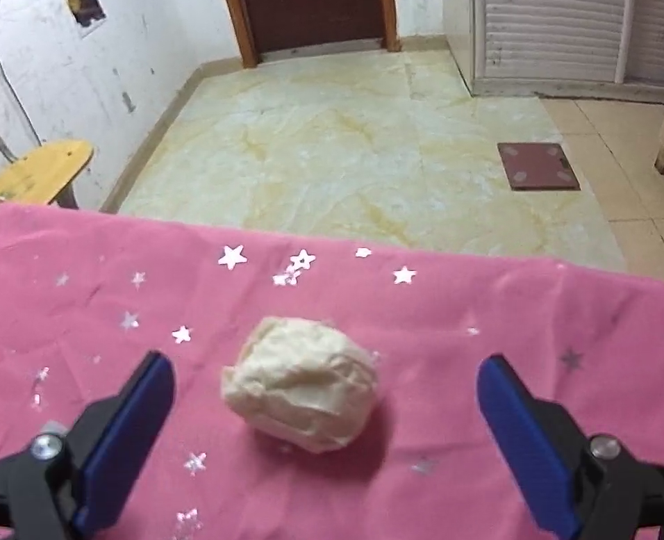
Q: The point at (112, 489) — depth?
A: about 0.071 meters
Q: Work out how far the point at (166, 3) is from the camera's viewpoint.
A: about 1.868 meters
Q: How far from the point at (112, 489) is the point at (550, 249)?
A: about 1.263 meters
Q: For the log: distance between the point at (166, 3) and the point at (593, 363)?
A: about 2.479 meters
Q: Work out how far the point at (104, 161) is from the camera's viewpoint.
A: about 1.488 meters
Q: How far would I have to move to get from the point at (38, 30) to the point at (104, 161) in a straight line?
A: about 0.606 meters
Q: Of the point at (593, 363) and the point at (550, 249), which one is farther from the camera?
A: the point at (550, 249)
